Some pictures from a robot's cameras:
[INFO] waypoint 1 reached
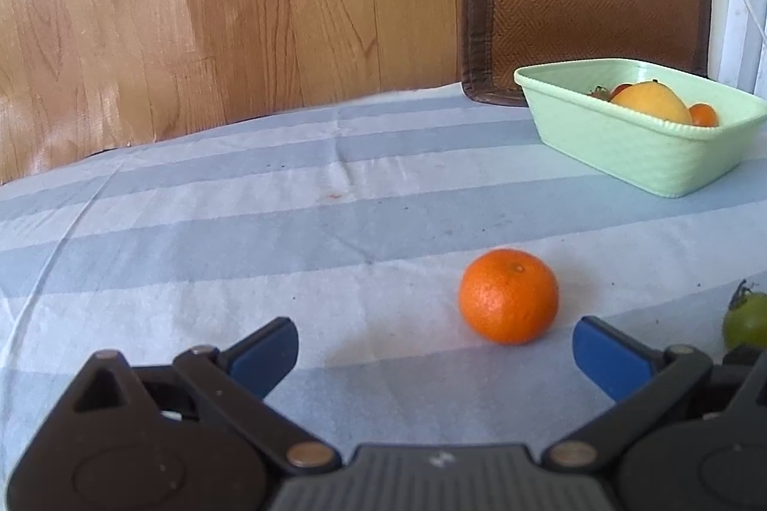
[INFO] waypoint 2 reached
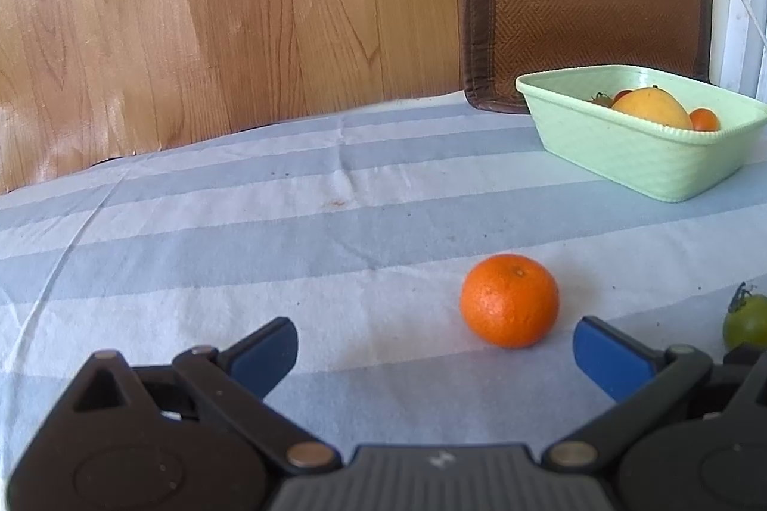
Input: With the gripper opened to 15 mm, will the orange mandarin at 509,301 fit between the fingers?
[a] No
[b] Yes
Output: [a] No
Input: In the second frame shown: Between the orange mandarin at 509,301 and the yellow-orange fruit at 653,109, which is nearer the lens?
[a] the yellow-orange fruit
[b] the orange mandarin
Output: [b] the orange mandarin
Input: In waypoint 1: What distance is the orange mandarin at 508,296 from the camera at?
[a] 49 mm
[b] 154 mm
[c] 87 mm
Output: [b] 154 mm
